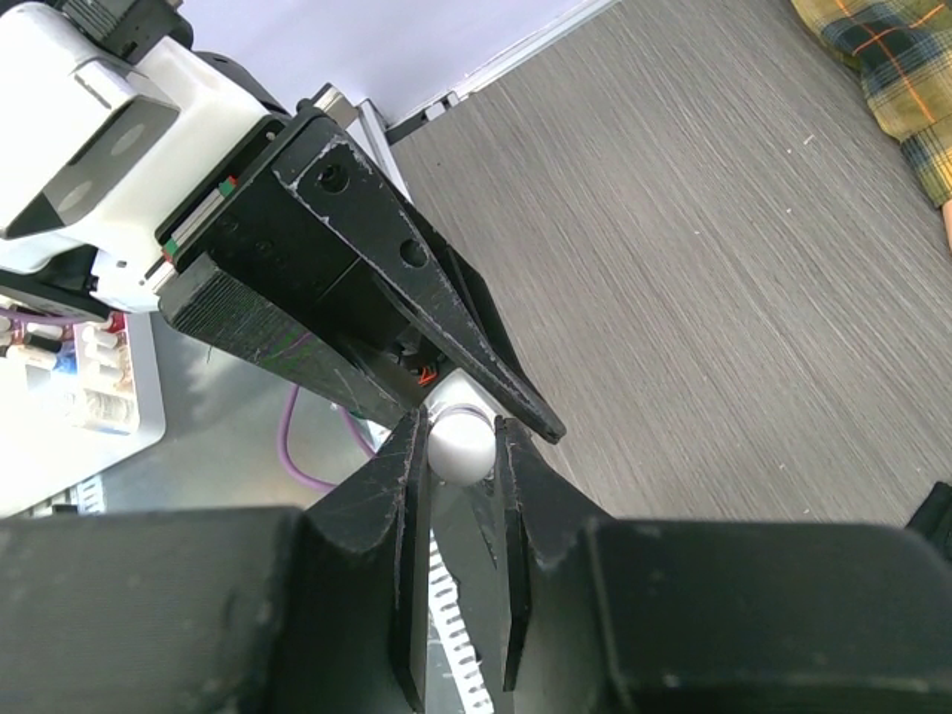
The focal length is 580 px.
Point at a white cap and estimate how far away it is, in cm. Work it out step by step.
Position in the image: (461, 445)
Endpoints: (461, 406), (461, 484)
Size in the image = 484 − 406 = 78 px
Real size ≈ 1.8 cm
Depth = focal length × real size / size in the image = 580 × 1.8 / 78 = 13.4 cm
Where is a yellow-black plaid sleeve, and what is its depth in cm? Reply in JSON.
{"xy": [894, 40], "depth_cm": 43.0}
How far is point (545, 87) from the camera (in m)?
0.590
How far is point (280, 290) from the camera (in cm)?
18.8
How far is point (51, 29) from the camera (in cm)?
10.7
